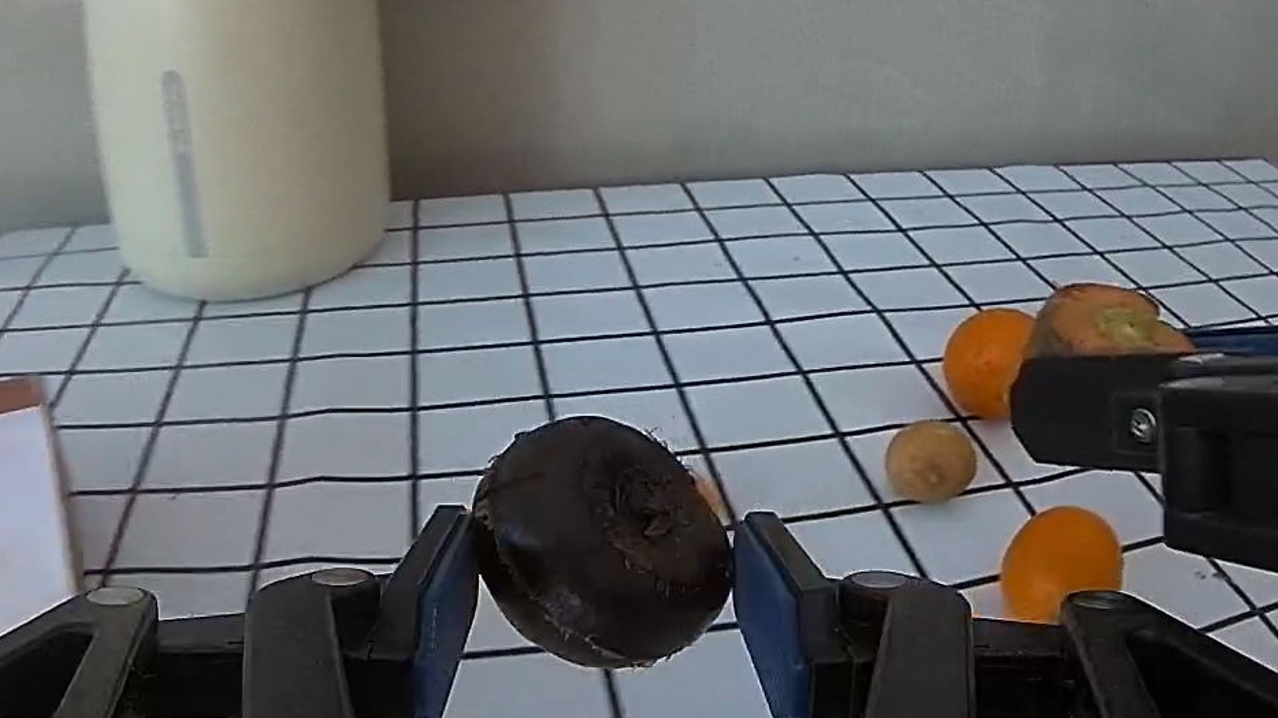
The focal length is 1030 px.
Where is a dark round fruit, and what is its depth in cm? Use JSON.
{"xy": [605, 555], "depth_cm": 13.9}
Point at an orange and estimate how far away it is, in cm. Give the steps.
Location: (985, 353)
Endpoints: (967, 413), (997, 309)
Size in pixels = sqrt((997 - 967)**2 + (413 - 309)**2) = 108 px
Actual size ~ 3.7 cm
Depth = focal length * actual size / size in pixels = 1030 * 3.7 / 108 = 35.3 cm
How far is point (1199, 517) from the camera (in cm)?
9.7
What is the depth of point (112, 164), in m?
0.408
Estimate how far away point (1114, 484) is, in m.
0.311
